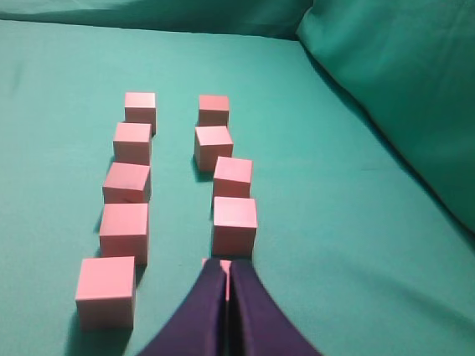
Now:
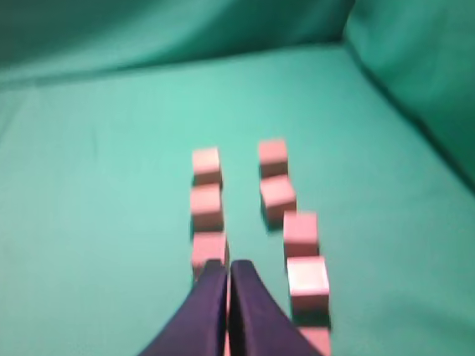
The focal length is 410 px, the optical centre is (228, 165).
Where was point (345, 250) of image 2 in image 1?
[277, 200]
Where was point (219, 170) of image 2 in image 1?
[153, 111]
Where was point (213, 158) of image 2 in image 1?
[148, 100]
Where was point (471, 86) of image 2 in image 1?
[417, 58]
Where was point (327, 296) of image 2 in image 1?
[254, 231]
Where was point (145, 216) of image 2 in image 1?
[58, 145]
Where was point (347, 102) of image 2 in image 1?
[294, 83]
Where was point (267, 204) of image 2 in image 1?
[201, 146]
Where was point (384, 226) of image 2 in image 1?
[320, 185]
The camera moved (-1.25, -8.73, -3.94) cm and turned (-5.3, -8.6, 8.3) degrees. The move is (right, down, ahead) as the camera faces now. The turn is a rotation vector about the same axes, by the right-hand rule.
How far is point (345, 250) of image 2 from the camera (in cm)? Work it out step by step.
Match in image 1: (277, 200)
Lens distortion: small
With the camera's turn undone = (277, 200) rotated by (5.3, 8.6, -8.3) degrees = (343, 150)
Shift in y = 150 − 250 = -100 px
Pixels from centre = 150 − 165 = -15 px
Depth = (focal length × move down − pixels from centre × move ahead) ÷ shift = (410 × (-8.73) − (-15) × (-3.94)) ÷ (-100) = (-3579.3 − 59.1) ÷ (-100) = -3638.4 ÷ (-100) = 36.4 cm
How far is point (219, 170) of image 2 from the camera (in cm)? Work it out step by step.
Match in image 1: (153, 111)
Lens distortion: small
With the camera's turn undone = (153, 111) rotated by (5.3, 8.6, -8.3) degrees = (205, 80)
Shift in y = 80 − 170 = -90 px
Pixels from centre = 80 − 165 = -85 px
Depth = (focal length × move down − pixels from centre × move ahead) ÷ shift = (410 × (-8.73) − (-85) × (-3.94)) ÷ (-90) = (-3579.3 − 334.9) ÷ (-90) = -3914.2 ÷ (-90) = 43.5 cm
